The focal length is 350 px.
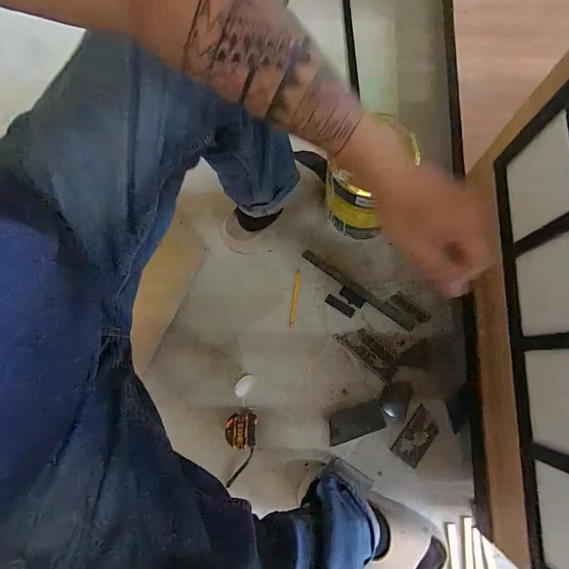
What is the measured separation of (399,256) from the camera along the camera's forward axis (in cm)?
75.3

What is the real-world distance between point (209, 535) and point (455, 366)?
591mm

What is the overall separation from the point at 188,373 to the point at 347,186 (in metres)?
0.512

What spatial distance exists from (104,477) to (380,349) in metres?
0.553

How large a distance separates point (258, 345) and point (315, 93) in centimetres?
56.8

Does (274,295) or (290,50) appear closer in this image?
(290,50)

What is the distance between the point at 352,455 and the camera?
2.213 ft

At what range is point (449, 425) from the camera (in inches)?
26.26

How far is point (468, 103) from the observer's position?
75.7 centimetres

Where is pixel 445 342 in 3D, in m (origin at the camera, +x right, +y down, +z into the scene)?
(0.346, 0.124, 0.718)

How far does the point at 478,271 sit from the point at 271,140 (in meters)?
0.369

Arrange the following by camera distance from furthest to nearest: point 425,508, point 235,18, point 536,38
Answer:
point 536,38 > point 425,508 > point 235,18

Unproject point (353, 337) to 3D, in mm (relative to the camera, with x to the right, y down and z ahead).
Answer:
(151, 114, 731)

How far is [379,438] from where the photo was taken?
2.224 ft

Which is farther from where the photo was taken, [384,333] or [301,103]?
[384,333]

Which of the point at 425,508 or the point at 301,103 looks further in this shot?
the point at 425,508

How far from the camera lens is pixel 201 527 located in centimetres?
29.6

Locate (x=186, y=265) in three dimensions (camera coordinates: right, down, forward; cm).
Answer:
(-20.4, -3.8, 74.2)

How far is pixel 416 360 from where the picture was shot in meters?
0.716

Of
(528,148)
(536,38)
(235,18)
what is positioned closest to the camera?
(235,18)

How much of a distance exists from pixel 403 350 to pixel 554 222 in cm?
37.9

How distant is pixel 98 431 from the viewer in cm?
34.7

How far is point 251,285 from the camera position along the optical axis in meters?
0.782
